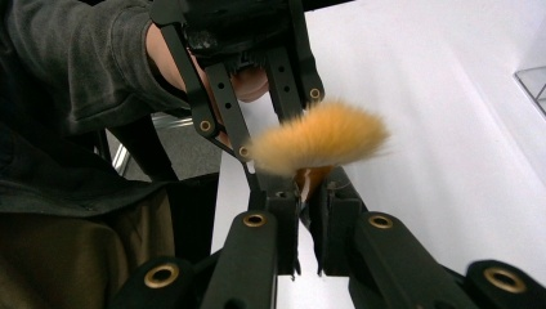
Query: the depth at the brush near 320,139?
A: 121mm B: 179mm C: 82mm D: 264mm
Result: C: 82mm
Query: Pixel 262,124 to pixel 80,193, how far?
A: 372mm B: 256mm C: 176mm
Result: B: 256mm
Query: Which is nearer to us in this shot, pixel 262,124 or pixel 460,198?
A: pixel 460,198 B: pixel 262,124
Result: A: pixel 460,198
